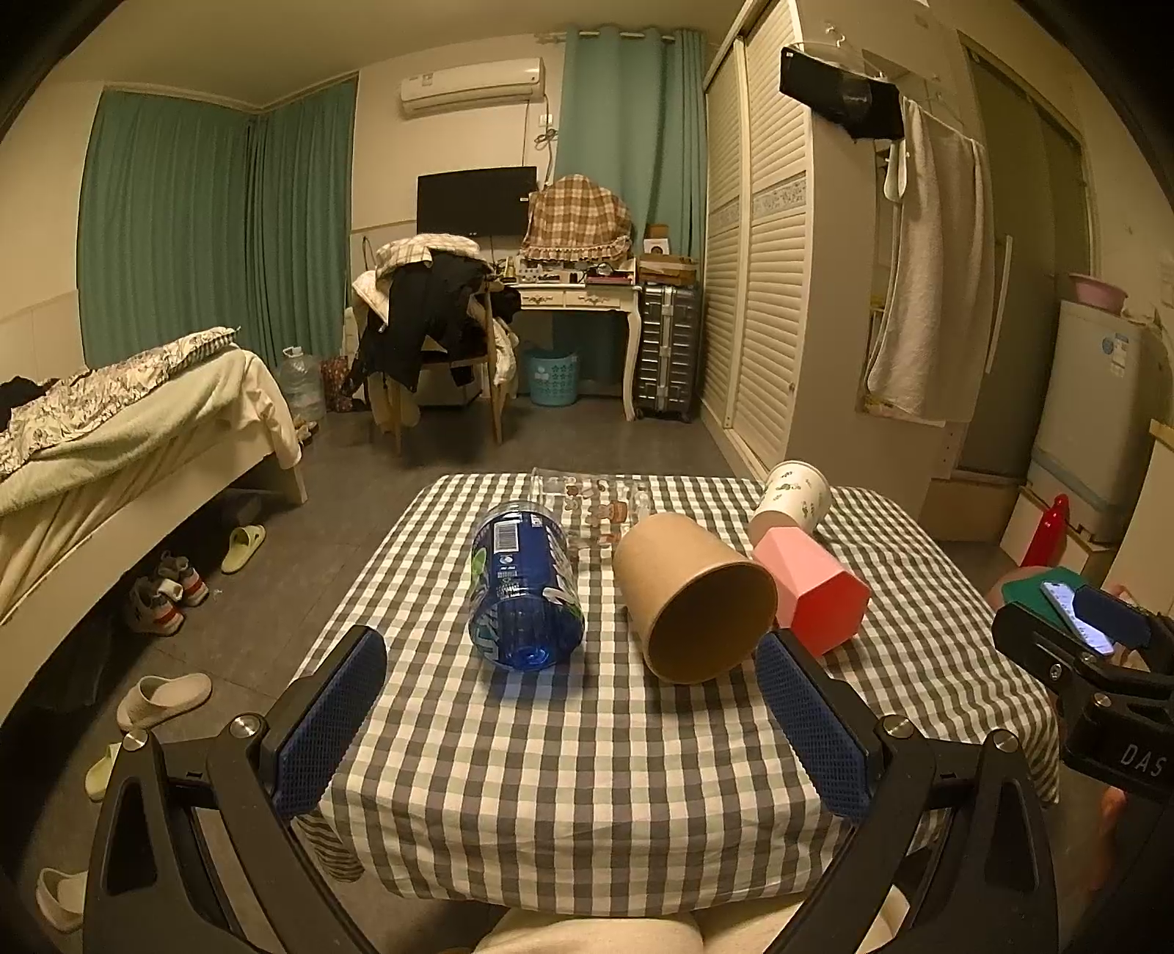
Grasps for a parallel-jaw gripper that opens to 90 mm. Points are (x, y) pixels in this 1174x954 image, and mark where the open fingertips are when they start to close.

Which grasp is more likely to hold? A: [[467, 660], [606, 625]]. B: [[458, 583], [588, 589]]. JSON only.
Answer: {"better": "B", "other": "slips"}

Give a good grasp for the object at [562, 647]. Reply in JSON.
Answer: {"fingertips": [[456, 584], [586, 574]]}

